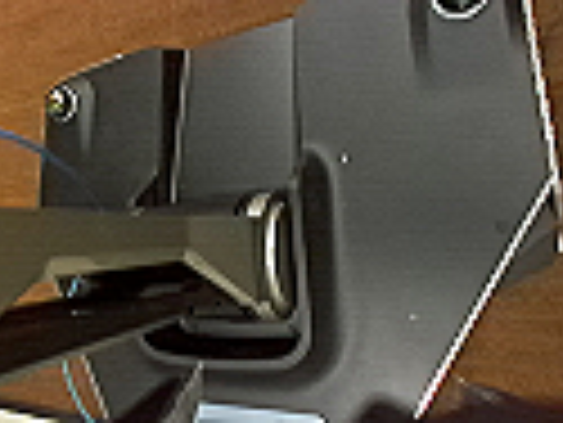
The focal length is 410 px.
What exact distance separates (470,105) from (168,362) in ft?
1.315

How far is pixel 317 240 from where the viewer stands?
40.7 cm

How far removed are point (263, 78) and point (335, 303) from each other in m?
0.290

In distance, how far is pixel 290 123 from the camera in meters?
0.478

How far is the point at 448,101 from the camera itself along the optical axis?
0.394 metres

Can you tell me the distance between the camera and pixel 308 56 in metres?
0.448

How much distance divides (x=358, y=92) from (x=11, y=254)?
35.3 cm

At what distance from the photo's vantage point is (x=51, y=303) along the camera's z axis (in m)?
0.243

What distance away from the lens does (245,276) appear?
32.6cm

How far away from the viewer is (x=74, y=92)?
0.579 metres

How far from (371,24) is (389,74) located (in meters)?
0.060

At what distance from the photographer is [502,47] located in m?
0.383

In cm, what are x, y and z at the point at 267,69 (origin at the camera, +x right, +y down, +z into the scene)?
(-1.7, -17.8, 50.8)

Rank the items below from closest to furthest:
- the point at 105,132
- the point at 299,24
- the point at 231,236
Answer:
the point at 231,236, the point at 299,24, the point at 105,132

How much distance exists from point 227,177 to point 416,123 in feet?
0.753

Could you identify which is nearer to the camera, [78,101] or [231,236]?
[231,236]

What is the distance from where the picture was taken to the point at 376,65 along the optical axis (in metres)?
0.421

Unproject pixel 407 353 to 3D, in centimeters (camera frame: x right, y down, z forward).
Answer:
(11.4, 12.9, 37.5)

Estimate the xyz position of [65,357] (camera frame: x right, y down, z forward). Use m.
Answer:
(-0.096, 0.065, 0.177)

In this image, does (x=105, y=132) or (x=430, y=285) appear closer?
(x=430, y=285)

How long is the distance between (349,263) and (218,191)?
0.198m

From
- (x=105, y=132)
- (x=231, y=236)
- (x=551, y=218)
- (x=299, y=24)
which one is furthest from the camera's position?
(x=105, y=132)

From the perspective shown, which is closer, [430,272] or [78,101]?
[430,272]
